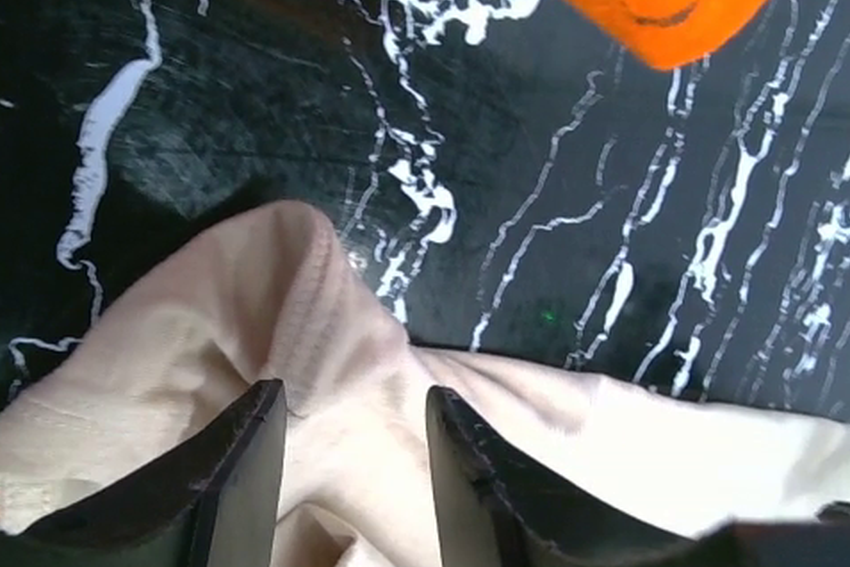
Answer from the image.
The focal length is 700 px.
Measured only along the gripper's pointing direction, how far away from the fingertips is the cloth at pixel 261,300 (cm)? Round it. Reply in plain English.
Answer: 3 centimeters.
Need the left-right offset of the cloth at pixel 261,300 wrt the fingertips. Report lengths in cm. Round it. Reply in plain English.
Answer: From here, 2 centimeters to the left.
